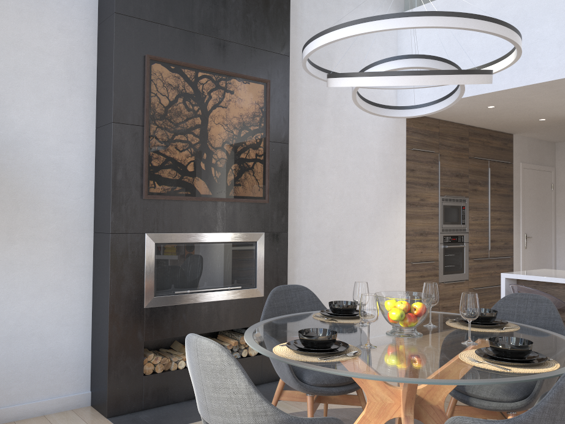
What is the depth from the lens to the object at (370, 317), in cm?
228.8
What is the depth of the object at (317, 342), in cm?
220.9
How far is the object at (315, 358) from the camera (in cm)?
221.3
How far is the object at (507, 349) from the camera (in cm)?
208.2
